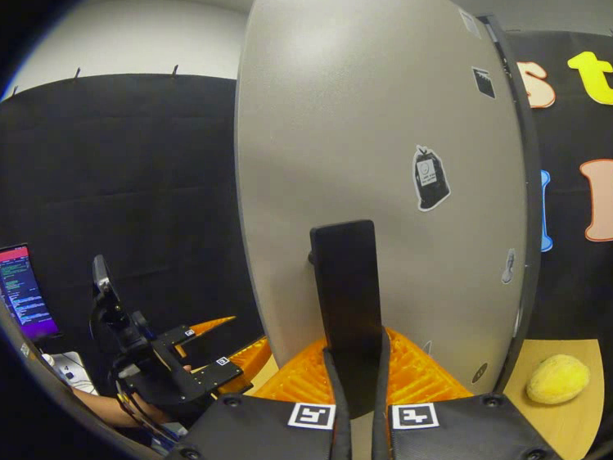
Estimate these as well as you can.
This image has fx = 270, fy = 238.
From the camera's point of view, is the cabinet door near x=378, y=150 more than 9 inches away? (Y/N)
N.
Is it the case that the surface at x=228, y=51 is closer to the camera than the surface at x=382, y=107? (Y/N)
N.
Which is further into the scene, the surface at x=327, y=257 or the surface at x=517, y=51?
The surface at x=517, y=51.
